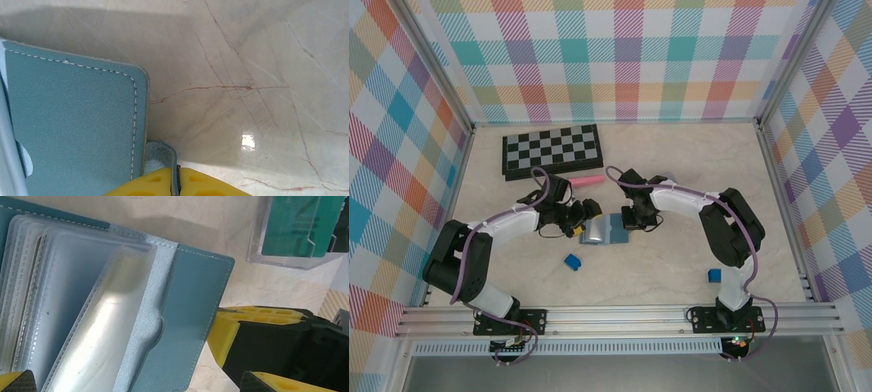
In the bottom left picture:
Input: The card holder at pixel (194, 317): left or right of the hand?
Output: right
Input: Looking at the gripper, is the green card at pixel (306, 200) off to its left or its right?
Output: right
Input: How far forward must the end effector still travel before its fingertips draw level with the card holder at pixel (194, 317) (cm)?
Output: 7.7 cm
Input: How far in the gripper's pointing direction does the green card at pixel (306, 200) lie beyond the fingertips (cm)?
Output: 15.6 cm
